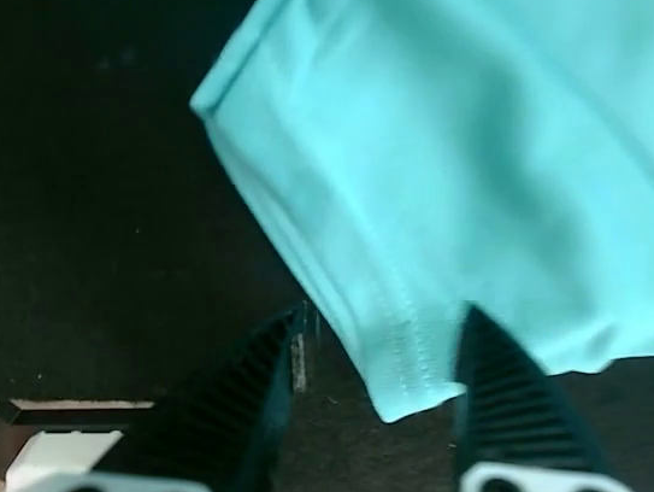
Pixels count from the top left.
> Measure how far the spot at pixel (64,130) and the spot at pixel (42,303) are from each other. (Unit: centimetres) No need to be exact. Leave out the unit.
6
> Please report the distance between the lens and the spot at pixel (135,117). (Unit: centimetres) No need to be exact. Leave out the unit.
14
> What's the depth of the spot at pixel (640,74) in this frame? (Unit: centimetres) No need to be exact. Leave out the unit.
12
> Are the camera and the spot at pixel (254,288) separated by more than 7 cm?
Yes
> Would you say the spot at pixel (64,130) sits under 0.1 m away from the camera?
No
